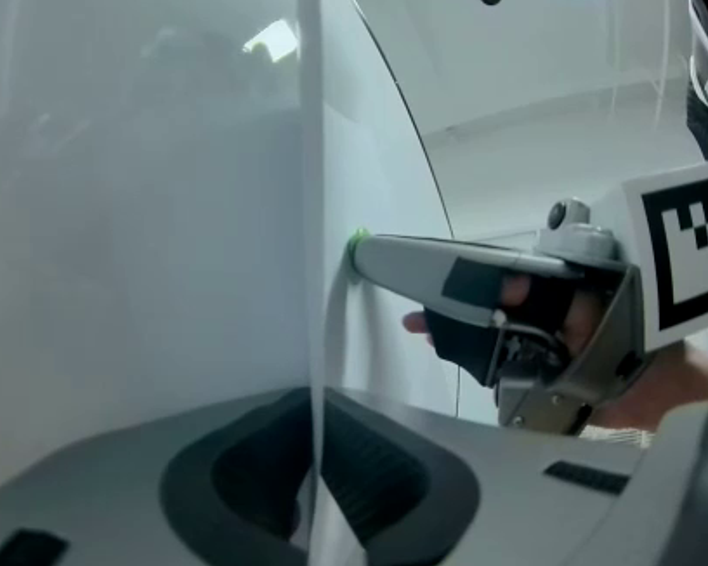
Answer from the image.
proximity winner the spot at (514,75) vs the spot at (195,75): spot at (195,75)
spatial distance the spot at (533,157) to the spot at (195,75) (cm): 266
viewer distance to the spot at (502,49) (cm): 146
